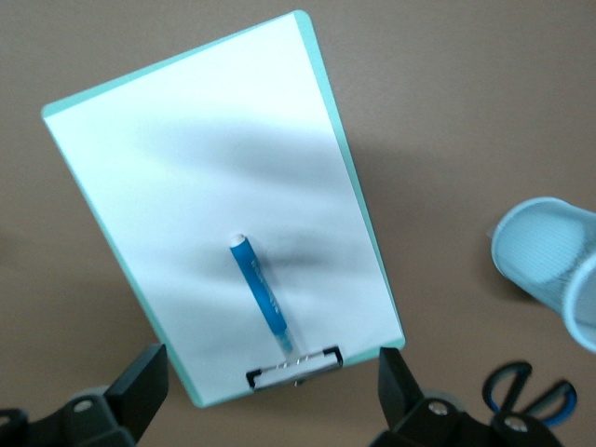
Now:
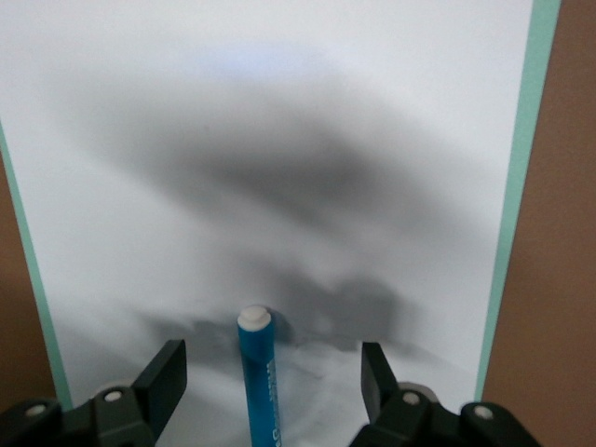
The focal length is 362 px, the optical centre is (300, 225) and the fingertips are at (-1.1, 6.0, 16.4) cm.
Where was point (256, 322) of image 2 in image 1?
[237, 242]
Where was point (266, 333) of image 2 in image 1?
[244, 246]
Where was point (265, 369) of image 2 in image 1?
[251, 265]
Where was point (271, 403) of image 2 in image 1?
[262, 283]
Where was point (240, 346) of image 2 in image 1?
[234, 257]
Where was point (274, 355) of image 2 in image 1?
[255, 257]
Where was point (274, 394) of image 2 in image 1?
[262, 278]
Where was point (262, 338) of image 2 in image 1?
[242, 249]
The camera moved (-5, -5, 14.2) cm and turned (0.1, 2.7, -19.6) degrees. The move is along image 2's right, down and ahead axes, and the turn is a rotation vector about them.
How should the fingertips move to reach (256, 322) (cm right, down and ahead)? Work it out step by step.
In image 1: (237, 242)
Lens distortion: small
Corrected for the turn = (237, 242) rotated by (-0.1, -2.7, 19.6) degrees = (217, 218)
Parallax in y = 218 - 322 = -104 px
Pixels from centre = 218 - 225 = -7 px
Depth = (focal length * move down - pixels from centre * move ahead) / parallax = (362 * (-5) - (-7) * 14.2) / (-104) = (-1810 - (-99.4)) / (-104) = -1710.6 / (-104) = 16.4 cm
Right of the camera = (x - centre x) * depth / focal length = (256 - 300) * 16.4 / 362 = -2.0 cm
Down from the camera = (y - centre y) * depth / focal length = (322 - 225) * 16.4 / 362 = 4.4 cm
From the fingertips = (right, down, depth) - fingertips = (-2.0, 4.4, 16.4) - (-1.1, 6.0, 16.4) = (-0.9, -1.6, 0.0) cm
Is that point where the fingertips would close? maybe
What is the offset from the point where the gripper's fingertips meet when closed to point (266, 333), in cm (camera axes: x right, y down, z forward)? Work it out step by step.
In image 1: (244, 246)
Lens distortion: small
Corrected for the turn = (244, 246) rotated by (-0.1, -2.7, 19.6) degrees = (223, 224)
Parallax in y = 224 - 333 = -109 px
Pixels from centre = 224 - 225 = -1 px
Depth = (focal length * move down - pixels from centre * move ahead) / parallax = (362 * (-5) - (-1) * 14.2) / (-109) = (-1810 - (-14.2)) / (-109) = -1795.8 / (-109) = 16.5 cm
Right of the camera = (x - centre x) * depth / focal length = (266 - 300) * 16.5 / 362 = -1.5 cm
Down from the camera = (y - centre y) * depth / focal length = (333 - 225) * 16.5 / 362 = 4.9 cm
From the fingertips = (right, down, depth) - fingertips = (-1.5, 4.9, 16.5) - (-1.1, 6.0, 16.4) = (-0.4, -1.1, 0.1) cm
Is that point where the fingertips would close? yes
